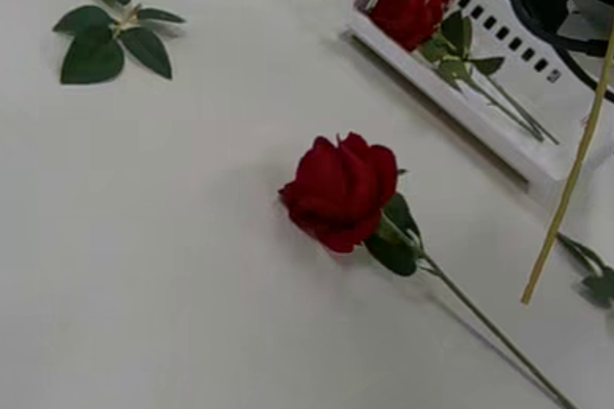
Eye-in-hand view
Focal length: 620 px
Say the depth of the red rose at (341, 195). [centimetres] Roughly 44.8 cm.
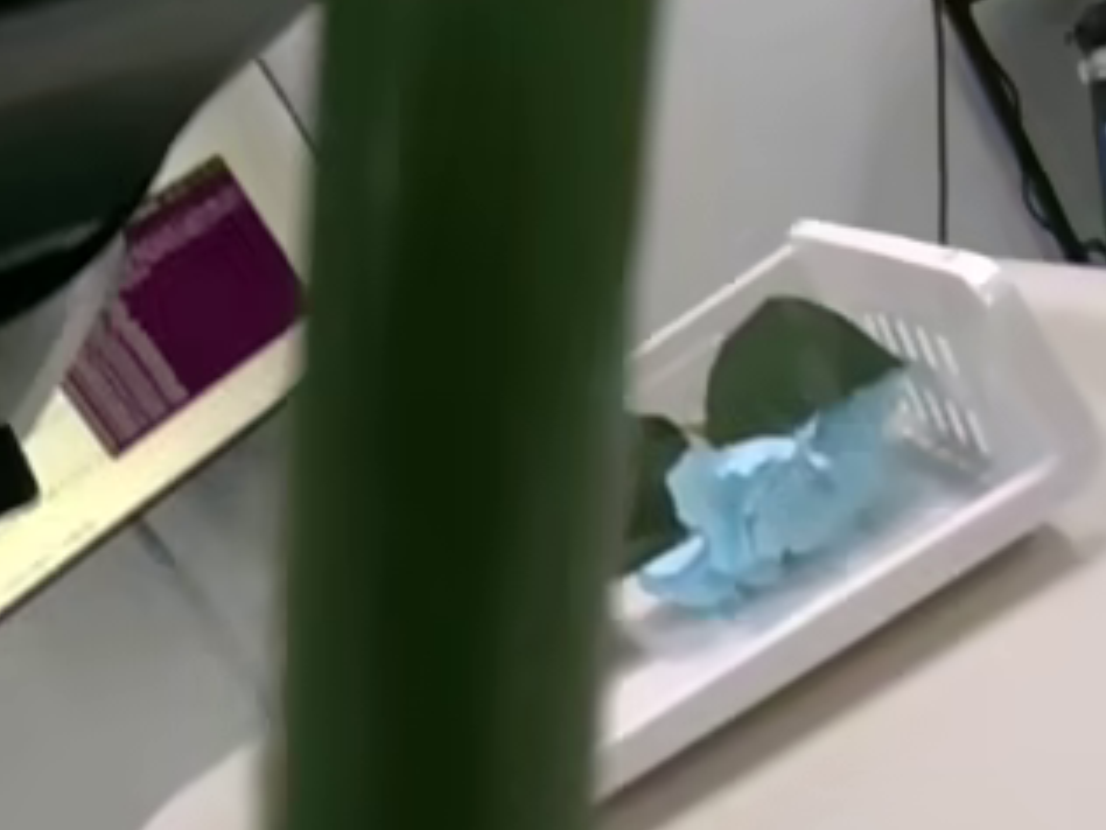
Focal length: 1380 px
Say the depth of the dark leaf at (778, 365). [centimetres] Roughly 67.8 cm.
